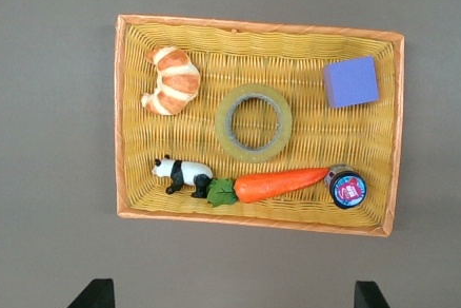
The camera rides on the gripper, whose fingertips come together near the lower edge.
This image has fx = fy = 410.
**How far does the arm still need to advance before the fingertips are even with the tape? Report lengths in cm. Return JSON.**
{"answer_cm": 43.5}

